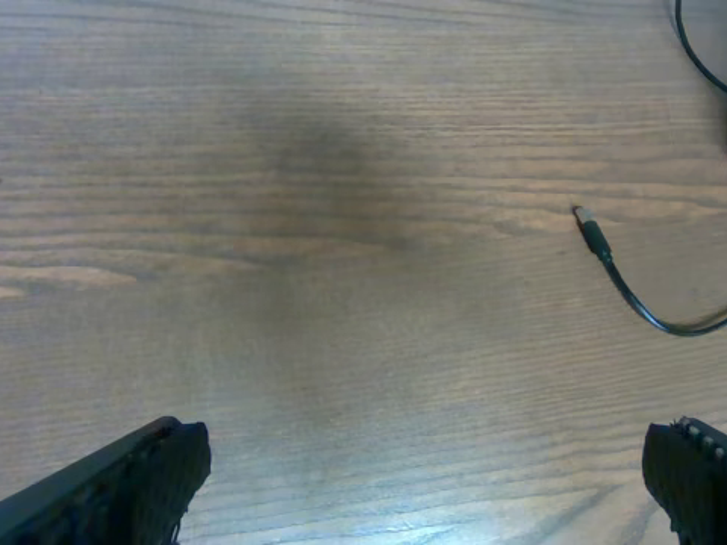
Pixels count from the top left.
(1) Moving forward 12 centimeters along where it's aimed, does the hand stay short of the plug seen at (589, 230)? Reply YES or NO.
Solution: YES
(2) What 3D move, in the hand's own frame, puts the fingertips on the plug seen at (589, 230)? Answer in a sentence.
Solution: The TCP reaches the plug seen at (589, 230) after a tool-frame translation of 12.1 centimeters right, 6.3 centimeters down and 27.8 centimeters forward.
